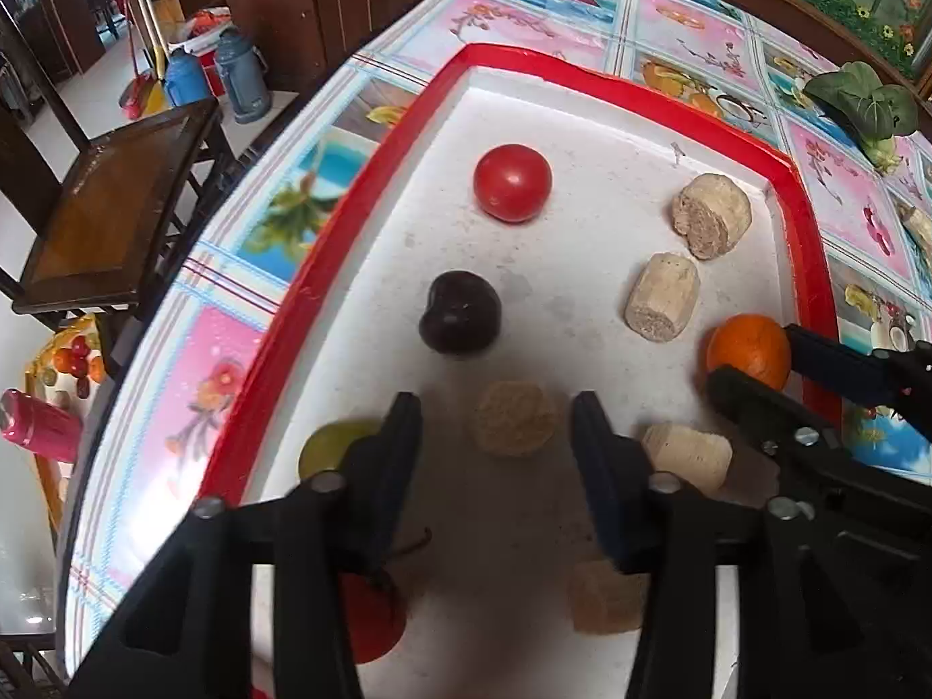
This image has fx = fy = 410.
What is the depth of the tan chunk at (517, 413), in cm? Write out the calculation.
Physical size: about 2.3 cm
Endpoints: (516, 381), (519, 457)
Size in the image = sqrt((519 - 516)^2 + (457 - 381)^2) = 76 px
Distance from the camera = focal length * physical size / size in the image = 410 * 2.3 / 76 = 12.4 cm
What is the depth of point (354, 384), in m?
0.133
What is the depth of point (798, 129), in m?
0.256
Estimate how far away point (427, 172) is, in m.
0.179
